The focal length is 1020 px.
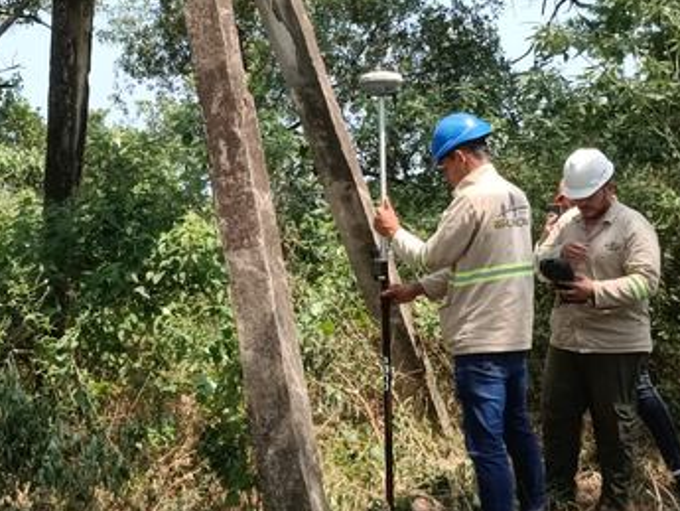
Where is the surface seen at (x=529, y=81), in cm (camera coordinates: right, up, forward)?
(128, 119, 704)

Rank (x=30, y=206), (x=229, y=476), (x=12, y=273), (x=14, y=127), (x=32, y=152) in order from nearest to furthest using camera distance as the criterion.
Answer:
(x=229, y=476) → (x=12, y=273) → (x=30, y=206) → (x=32, y=152) → (x=14, y=127)

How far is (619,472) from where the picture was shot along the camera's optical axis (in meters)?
4.88

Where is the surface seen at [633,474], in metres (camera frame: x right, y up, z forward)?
(1.37, -1.02, 5.04)

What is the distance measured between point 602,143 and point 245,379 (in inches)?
131

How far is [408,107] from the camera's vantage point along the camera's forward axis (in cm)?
898

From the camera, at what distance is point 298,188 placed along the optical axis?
8.05 m

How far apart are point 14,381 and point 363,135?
6.98m

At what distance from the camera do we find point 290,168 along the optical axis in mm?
8034

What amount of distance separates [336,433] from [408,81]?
6985 millimetres

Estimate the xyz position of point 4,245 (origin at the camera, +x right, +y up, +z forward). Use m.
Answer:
(-1.84, 0.05, 5.44)

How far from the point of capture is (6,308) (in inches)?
208

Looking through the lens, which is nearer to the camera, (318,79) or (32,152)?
(318,79)

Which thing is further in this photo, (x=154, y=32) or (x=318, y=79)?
(x=154, y=32)

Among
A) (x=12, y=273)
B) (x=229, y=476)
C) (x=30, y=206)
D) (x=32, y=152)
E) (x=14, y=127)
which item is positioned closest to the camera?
(x=229, y=476)

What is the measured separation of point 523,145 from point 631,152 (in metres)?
0.74

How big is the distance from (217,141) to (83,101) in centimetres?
215

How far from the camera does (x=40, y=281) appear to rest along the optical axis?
17.4 feet

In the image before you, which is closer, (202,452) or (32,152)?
(202,452)

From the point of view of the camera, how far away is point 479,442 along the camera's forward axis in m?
4.27

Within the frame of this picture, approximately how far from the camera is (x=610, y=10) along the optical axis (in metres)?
7.65

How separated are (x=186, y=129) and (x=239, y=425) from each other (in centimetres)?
350

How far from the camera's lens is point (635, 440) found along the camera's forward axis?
5.23 m
